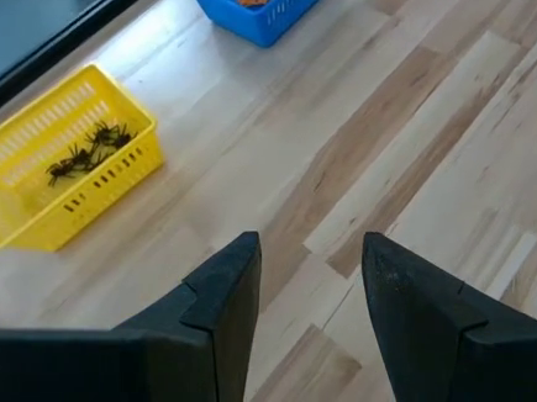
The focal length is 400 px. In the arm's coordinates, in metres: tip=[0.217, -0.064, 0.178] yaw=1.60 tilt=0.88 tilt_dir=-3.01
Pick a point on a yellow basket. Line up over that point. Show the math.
Yellow basket: at (54, 170)
Spot straight below the gripper: (329, 350)
Gap right in the picture ≈ -0.249 m
Gap up in the picture ≈ 0.163 m
Picture right, in the arm's axes = (cos(yaw), sin(yaw)) = (cos(1.60), sin(1.60)) = (-0.029, 1.000)
Picture up, in the arm's axes = (-sin(yaw), cos(yaw)) = (-1.000, -0.029)
Move = gap right × picture right + gap up × picture up = -0.249 × (-0.029, 1.000) + 0.163 × (-1.000, -0.029) = (-0.156, -0.254) m
Target = tip + move = (0.217, -0.064) + (-0.156, -0.254) = (0.061, -0.318) m
Distance to move = √((-0.156)² + (-0.254)²) = 0.298 m
Lined up before moving (within 0.02 m)? 0.298 ≥ 0.02, so no
